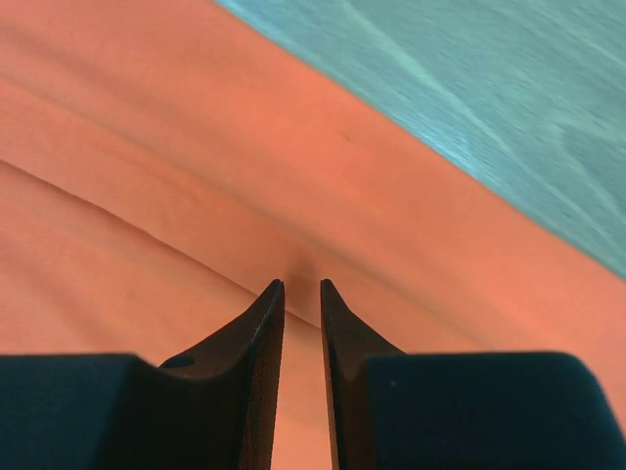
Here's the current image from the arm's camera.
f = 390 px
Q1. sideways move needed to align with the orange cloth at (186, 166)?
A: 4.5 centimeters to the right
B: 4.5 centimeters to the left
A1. B

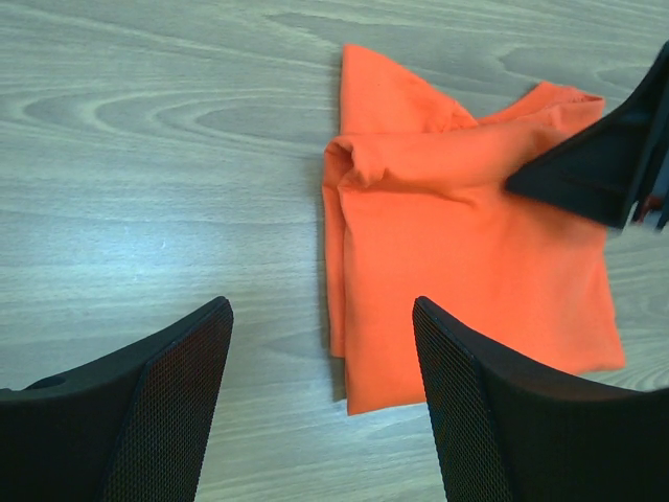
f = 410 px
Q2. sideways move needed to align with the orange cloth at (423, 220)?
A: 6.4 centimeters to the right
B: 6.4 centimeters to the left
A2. A

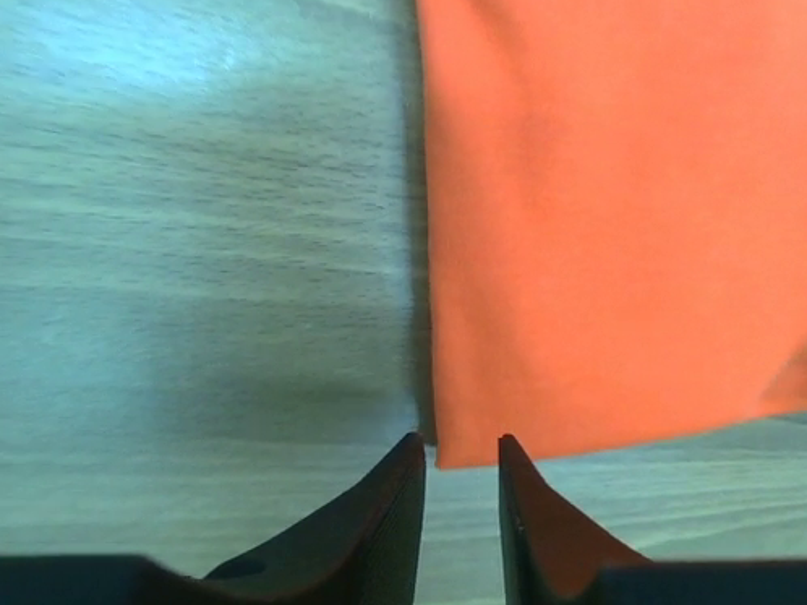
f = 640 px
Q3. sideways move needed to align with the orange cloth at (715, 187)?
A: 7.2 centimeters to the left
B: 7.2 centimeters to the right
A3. B

